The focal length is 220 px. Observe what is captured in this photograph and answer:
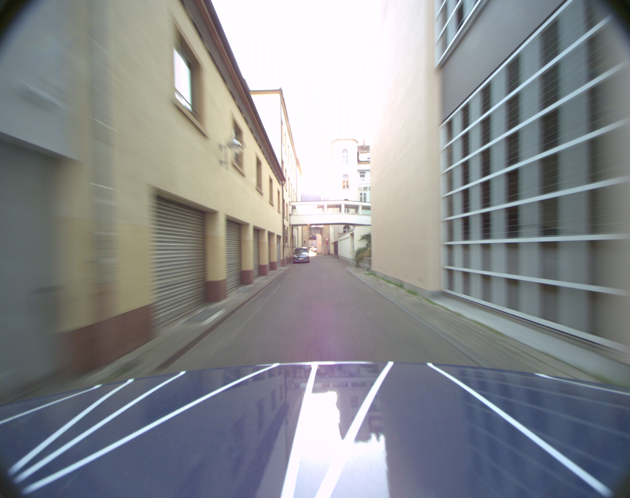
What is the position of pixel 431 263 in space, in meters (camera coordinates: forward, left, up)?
(5.68, -2.95, -0.31)

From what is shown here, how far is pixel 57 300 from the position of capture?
8.98 ft

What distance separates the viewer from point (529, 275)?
10.8 ft

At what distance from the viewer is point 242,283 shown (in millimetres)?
10292

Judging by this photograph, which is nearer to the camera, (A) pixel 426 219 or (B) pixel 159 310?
(B) pixel 159 310

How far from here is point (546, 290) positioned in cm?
316

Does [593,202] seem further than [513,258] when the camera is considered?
No

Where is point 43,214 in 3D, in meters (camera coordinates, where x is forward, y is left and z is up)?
(2.65, 3.27, 0.44)

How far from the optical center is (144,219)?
3.97 metres

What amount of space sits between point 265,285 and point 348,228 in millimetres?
29375

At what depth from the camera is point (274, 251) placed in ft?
56.1

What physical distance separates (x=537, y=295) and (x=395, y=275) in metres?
4.86

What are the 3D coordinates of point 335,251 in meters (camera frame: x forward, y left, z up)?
(34.62, -3.03, 0.02)

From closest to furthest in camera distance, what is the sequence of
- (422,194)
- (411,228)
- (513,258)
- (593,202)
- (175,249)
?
1. (593,202)
2. (513,258)
3. (175,249)
4. (422,194)
5. (411,228)

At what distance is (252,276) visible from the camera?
10.7m

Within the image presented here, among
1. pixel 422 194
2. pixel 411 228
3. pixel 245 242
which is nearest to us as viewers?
pixel 422 194

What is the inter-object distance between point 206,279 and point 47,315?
4224 mm

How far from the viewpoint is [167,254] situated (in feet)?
17.1

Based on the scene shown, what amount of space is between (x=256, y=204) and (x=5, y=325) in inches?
388

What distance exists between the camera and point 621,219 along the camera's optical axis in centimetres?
206

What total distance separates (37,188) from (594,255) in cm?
661

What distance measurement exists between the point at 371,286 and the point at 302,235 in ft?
126

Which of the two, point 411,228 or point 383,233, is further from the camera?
point 383,233
